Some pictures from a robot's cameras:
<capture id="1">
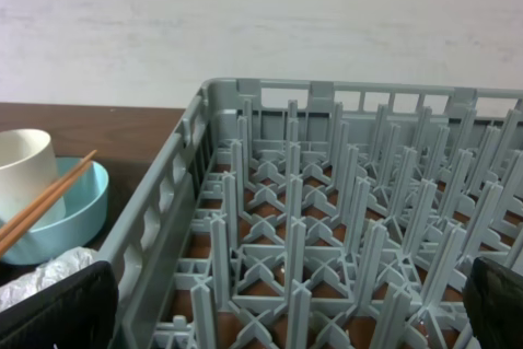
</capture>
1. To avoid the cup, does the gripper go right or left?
right
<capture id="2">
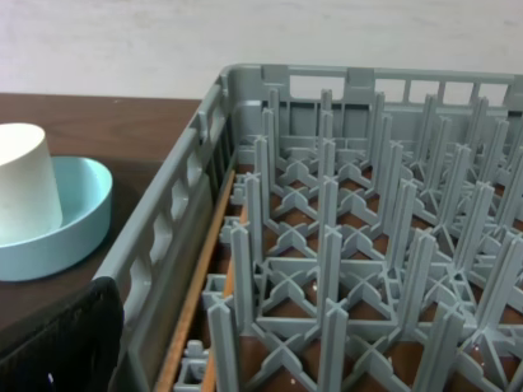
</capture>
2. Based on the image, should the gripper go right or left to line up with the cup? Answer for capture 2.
left
